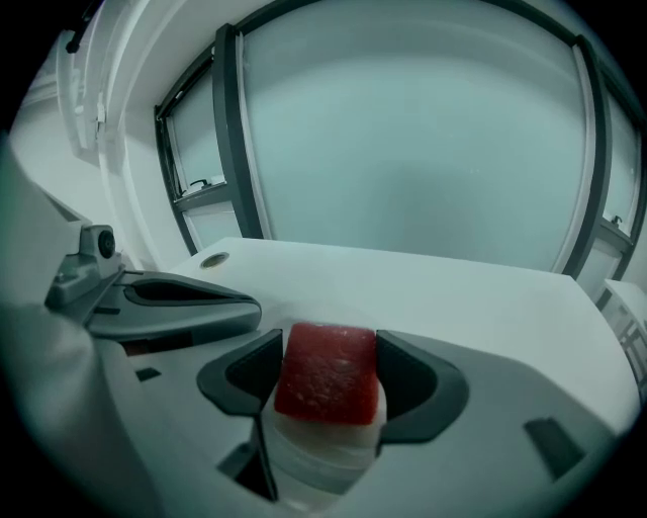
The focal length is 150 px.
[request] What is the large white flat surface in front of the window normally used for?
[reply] Putting things on
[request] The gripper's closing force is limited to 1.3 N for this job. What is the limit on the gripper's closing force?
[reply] 1.3 N
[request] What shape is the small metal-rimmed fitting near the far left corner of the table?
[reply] It looks like a round or oval disc.
[request] does point 235,258 sit further than 0.1 m away from the lens
[reply] yes
[request] Estimate the true distance between point 224,331 and the meat @ 326,382. Answer in a sentence.
[reply] The actual distance between point 224,331 and the meat @ 326,382 is close to 0.068 m.
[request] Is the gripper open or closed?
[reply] Partly closed, around an object
[request] Camera distance of point 204,319? Tell me briefly.
[reply] The camera sees point 204,319 at a depth of 0.066 m.
[request] Seen from the camera, which is farther off, the meat @ 326,382 or point 363,254? Answer in a sentence.
[reply] Comparing the meat @ 326,382 with point 363,254, the object at greater depth is point 363,254.
